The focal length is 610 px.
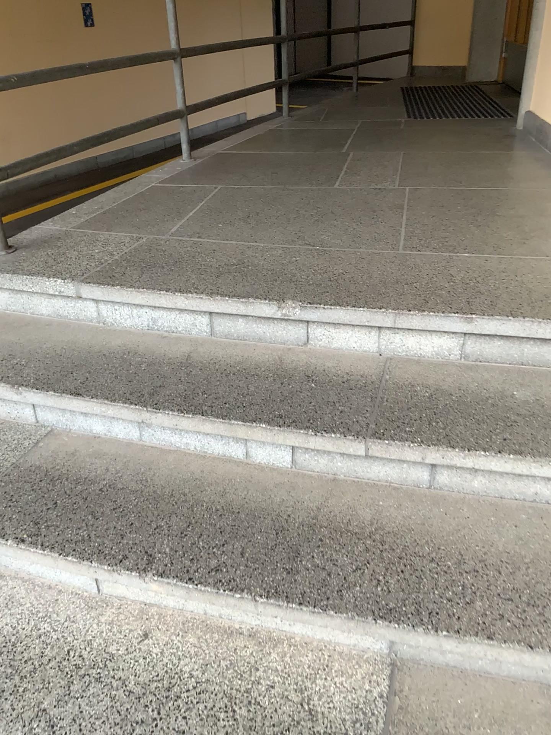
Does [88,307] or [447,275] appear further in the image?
[88,307]

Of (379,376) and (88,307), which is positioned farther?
(88,307)

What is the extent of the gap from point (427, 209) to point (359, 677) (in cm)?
158

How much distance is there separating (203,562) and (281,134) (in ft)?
9.71

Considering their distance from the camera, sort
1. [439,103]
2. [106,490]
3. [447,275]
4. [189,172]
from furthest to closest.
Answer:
[439,103] > [189,172] > [447,275] > [106,490]

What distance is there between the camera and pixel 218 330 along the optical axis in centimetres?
166

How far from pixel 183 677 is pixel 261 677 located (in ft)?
0.47

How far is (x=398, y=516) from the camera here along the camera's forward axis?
1.26 meters

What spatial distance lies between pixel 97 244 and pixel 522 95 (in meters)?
2.59

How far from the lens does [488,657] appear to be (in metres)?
1.02

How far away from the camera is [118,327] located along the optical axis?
1740mm

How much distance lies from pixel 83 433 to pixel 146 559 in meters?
0.48

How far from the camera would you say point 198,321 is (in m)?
1.68

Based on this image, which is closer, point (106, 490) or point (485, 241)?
point (106, 490)

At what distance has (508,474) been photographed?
3.97ft

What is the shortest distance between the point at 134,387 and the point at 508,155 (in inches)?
89.7

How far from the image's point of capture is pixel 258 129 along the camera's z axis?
12.4ft

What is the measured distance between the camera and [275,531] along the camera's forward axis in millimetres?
1239

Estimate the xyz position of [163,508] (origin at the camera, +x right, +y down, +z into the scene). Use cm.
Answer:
(-24, 32, 131)

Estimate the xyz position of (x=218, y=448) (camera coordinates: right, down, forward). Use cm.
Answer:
(-13, 21, 144)

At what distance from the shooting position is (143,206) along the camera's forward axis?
2316 millimetres

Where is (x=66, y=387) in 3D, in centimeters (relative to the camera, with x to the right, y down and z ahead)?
(-51, 7, 151)

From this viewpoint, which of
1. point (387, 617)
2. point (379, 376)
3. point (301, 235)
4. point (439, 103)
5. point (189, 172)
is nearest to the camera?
point (387, 617)
